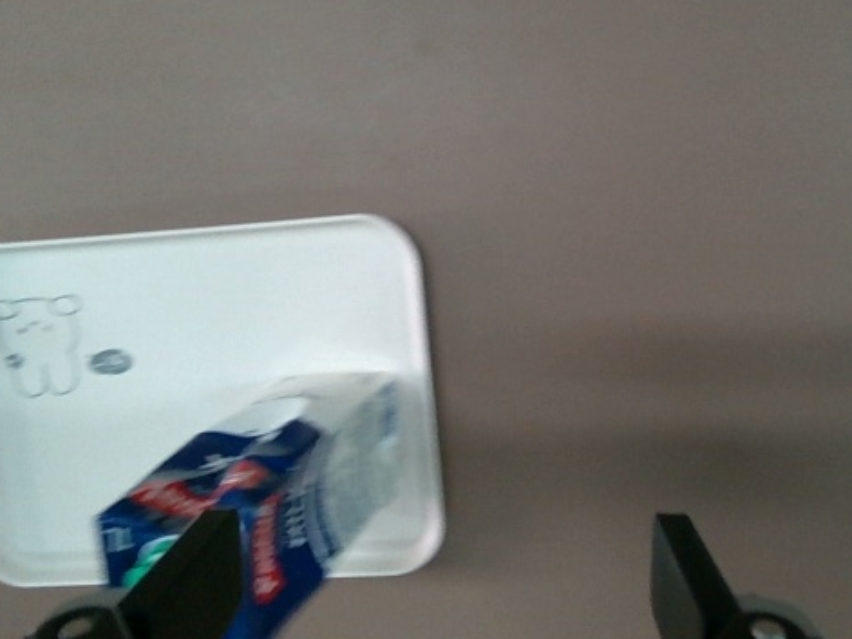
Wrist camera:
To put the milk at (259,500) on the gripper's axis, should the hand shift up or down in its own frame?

down

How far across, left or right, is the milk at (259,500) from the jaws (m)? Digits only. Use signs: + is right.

-0.073

